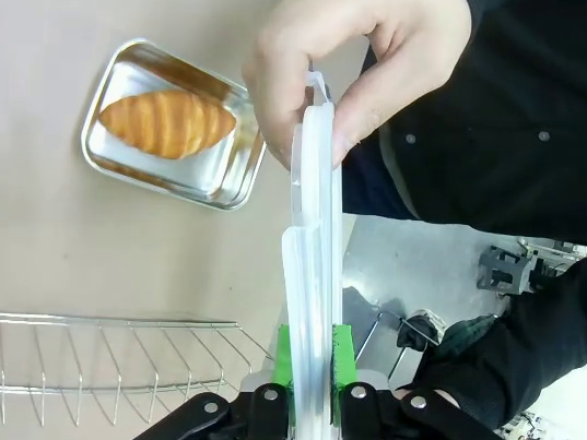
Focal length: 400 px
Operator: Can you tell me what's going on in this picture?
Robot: A gripper with green pads is holding a thin, translucent white plastic item upright, and a person's hand is pinching its other end. On the pale surface beside it, a croissant sits in a shiny metal tray, with part of a wire rack nearby. The person is wearing dark clothing.
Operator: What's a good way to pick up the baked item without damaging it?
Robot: Hold it gently by its sides with a light, even grip so it doesn't get crushed or flake apart.
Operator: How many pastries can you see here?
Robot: There is one pastry.
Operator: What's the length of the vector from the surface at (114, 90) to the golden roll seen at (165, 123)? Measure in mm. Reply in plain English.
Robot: Close to 68 millimetres.
